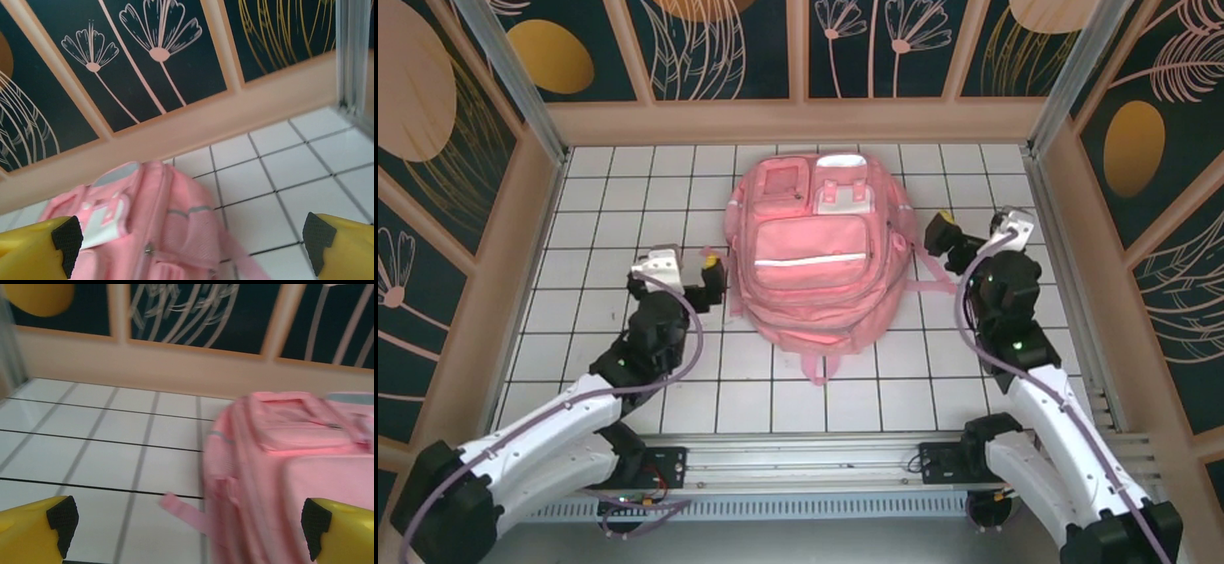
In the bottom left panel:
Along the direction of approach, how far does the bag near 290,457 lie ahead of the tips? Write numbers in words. one hundred fifty-three millimetres
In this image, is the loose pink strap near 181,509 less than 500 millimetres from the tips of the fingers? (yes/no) yes
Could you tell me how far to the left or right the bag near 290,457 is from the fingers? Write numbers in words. one hundred eighteen millimetres to the right
